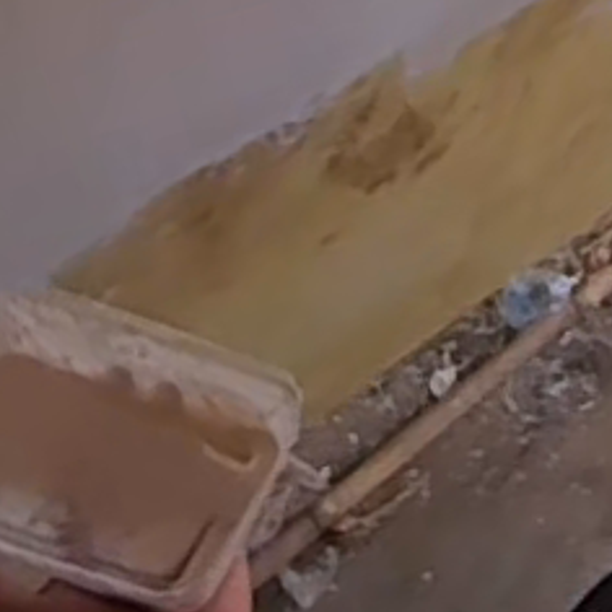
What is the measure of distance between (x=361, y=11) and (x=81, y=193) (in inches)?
8.63

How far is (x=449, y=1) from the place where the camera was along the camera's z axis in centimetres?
99.0

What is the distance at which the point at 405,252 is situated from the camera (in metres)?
1.352

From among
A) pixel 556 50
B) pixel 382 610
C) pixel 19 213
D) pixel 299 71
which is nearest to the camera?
pixel 19 213

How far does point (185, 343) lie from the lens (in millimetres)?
634

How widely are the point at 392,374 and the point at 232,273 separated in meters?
0.600

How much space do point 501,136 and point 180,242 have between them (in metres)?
0.374

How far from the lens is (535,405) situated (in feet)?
5.388

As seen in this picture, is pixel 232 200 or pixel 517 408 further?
pixel 517 408

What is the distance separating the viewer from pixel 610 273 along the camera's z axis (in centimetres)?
169.1

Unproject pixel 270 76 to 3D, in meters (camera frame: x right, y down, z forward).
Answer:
(-0.021, -0.139, 0.905)

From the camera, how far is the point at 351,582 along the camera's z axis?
1.596 metres

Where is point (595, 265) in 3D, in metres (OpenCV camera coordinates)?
(0.336, -0.047, 1.693)

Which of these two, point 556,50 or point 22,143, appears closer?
point 22,143

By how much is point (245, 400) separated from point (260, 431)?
1.8cm

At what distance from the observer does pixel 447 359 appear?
1.687 metres

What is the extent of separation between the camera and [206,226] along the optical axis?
3.252ft

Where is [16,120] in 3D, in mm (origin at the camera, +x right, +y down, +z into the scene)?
(-142, -91, 741)

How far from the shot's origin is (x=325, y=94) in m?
0.990

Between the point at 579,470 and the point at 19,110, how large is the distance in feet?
3.378

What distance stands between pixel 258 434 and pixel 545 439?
1.041 m

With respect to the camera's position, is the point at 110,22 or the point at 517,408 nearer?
the point at 110,22

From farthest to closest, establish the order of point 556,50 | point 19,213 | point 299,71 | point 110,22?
point 556,50 → point 299,71 → point 19,213 → point 110,22
